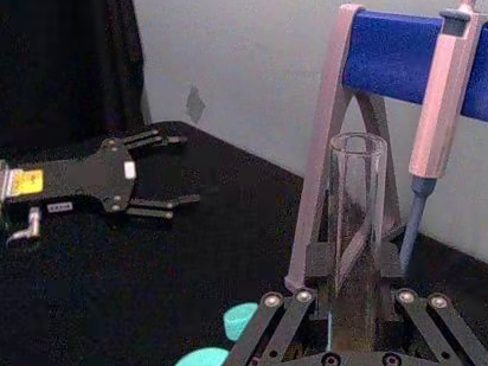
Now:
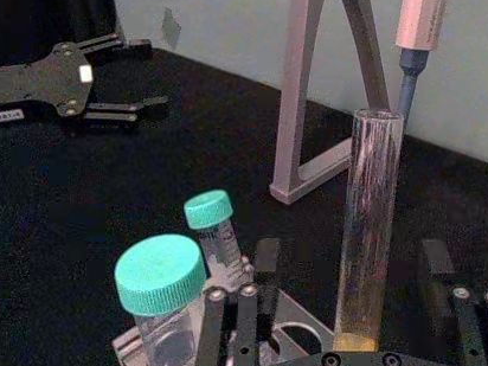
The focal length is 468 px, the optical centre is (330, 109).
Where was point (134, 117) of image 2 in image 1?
[170, 215]
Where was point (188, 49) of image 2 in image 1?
[211, 126]
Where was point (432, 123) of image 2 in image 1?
[440, 222]
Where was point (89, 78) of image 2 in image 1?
[132, 174]
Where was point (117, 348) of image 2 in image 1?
out of view
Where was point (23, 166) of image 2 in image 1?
[53, 242]
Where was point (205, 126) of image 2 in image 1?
[224, 209]
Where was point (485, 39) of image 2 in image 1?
out of view
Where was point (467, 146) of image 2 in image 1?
[472, 247]
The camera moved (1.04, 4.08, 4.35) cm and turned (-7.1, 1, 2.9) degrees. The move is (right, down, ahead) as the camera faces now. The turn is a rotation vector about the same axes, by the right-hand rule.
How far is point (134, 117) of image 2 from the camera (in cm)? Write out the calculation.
Same point in image 1: (170, 215)
Lens distortion: small
With the camera's turn undone = (170, 215) rotated by (7.1, -1, -2.9) degrees = (168, 164)
Parallax in y = 164 - 117 = 47 px
Pixels from centre = 164 - 109 = 55 px
Depth = (focal length × move down - pixels from centre × move ahead) / parallax = (468 × 4.08 - 55 × 4.35) / 47 = (1909.44 - 239.25) / 47 = 1670.19 / 47 = 35.5 cm
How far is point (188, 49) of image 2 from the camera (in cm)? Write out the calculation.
Same point in image 1: (211, 126)
Lens distortion: small
With the camera's turn undone = (211, 126) rotated by (7.1, -1, -2.9) degrees = (202, 74)
Parallax in y = 74 - 49 = 25 px
Pixels from centre = 74 - 109 = -35 px
Depth = (focal length × move down - pixels from centre × move ahead) / parallax = (468 × 4.08 - (-35) × 4.35) / 25 = (1909.44 - (-152.25)) / 25 = 2061.69 / 25 = 82.5 cm
